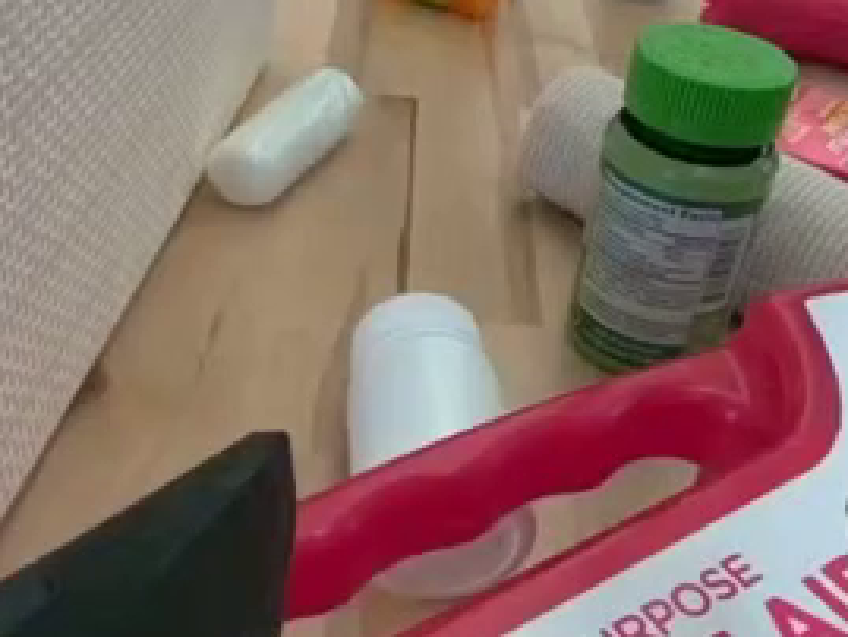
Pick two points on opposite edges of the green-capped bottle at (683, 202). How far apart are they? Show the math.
True span: about 5.0 cm
Edge pixels: (604, 186), (755, 218)
Span in pixels = sqrt((755 - 604)^2 + (218 - 186)^2) = 154 px
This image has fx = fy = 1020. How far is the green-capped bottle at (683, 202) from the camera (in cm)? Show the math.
Distance from the camera = focal length * true span / span in pixels = 1020 * 5.0 / 154 = 33.1 cm
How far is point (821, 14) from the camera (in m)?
0.667
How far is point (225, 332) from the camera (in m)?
0.364
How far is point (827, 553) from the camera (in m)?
0.167
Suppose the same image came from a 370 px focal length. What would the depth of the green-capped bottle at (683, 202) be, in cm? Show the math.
Distance from the camera = focal length * true span / span in pixels = 370 * 5.0 / 154 = 12.0 cm
